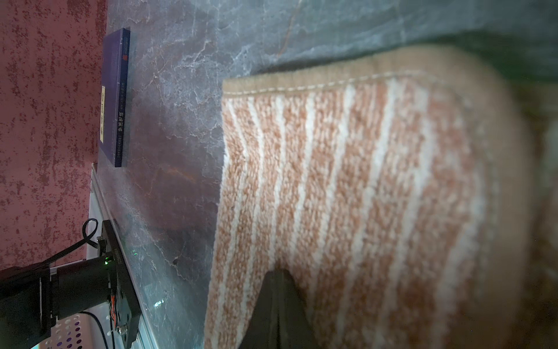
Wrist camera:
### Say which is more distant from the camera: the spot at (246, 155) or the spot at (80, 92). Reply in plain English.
The spot at (80, 92), it's more distant.

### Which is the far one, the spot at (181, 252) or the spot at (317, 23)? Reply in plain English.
The spot at (181, 252) is further away.

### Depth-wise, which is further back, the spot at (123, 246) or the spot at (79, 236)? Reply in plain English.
Probably the spot at (79, 236).

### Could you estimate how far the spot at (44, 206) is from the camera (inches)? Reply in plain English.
About 18.2 in.

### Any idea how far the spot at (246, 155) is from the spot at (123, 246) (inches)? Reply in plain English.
About 12.5 in apart.

